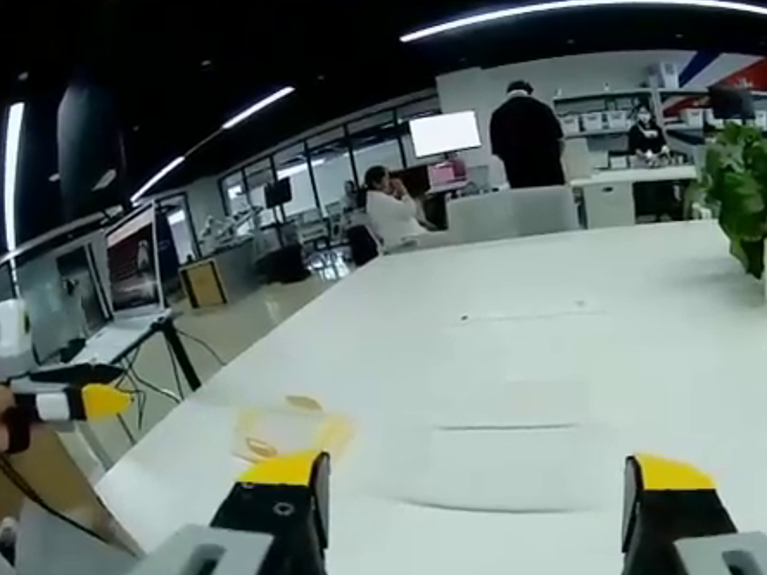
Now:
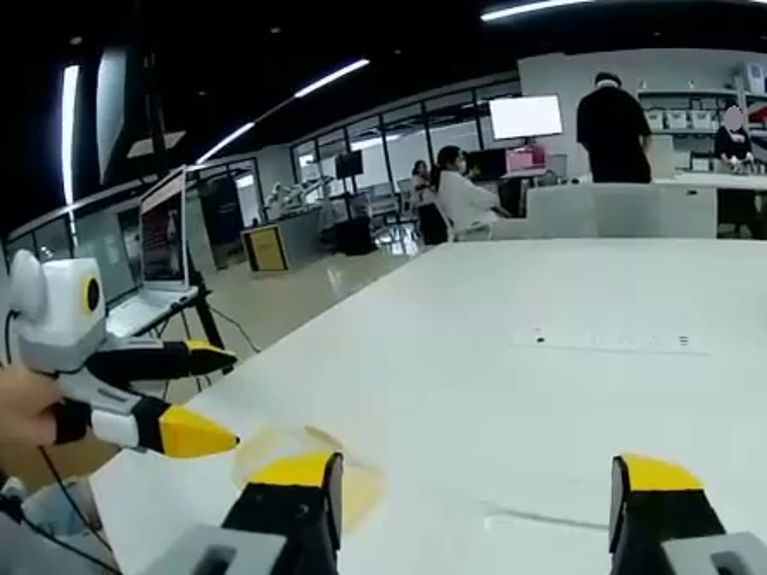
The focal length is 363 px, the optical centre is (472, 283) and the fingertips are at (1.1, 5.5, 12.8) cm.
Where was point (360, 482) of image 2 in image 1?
[336, 428]
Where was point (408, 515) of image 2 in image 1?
[377, 441]
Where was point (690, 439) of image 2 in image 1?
[593, 374]
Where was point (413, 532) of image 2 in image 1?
[383, 451]
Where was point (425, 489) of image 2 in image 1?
[388, 423]
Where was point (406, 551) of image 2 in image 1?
[380, 464]
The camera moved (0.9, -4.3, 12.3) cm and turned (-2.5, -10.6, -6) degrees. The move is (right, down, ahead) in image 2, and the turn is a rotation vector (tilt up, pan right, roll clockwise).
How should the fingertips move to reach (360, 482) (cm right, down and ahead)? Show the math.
Same point in image 1: (336, 428)
Lens distortion: too large to triangulate
Estimated depth ~ 29.8 cm
Right of the camera ~ -10.7 cm
Down from the camera ~ 19.1 cm
From the fingertips = (right, down, depth) - fingertips = (-10.7, 19.1, 29.8) - (1.1, 5.5, 12.8) = (-11.8, 13.6, 17.0) cm
Between the fingers? no
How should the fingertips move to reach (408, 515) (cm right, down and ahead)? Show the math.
Same point in image 1: (377, 441)
Lens distortion: too large to triangulate
Estimated depth ~ 25.7 cm
Right of the camera ~ -5.4 cm
Down from the camera ~ 19.6 cm
From the fingertips = (right, down, depth) - fingertips = (-5.4, 19.6, 25.7) - (1.1, 5.5, 12.8) = (-6.5, 14.1, 12.9) cm
Between the fingers? no
